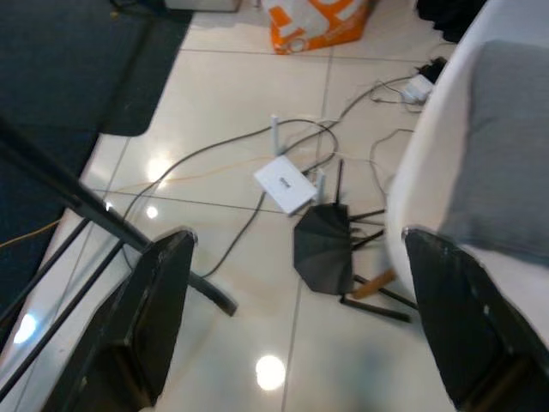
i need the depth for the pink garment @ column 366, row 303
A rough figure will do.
not in this picture
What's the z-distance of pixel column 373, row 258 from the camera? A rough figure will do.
0.87 metres
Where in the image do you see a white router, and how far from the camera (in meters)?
column 286, row 184, 0.94 metres
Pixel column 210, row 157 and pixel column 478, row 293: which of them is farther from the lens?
pixel column 210, row 157
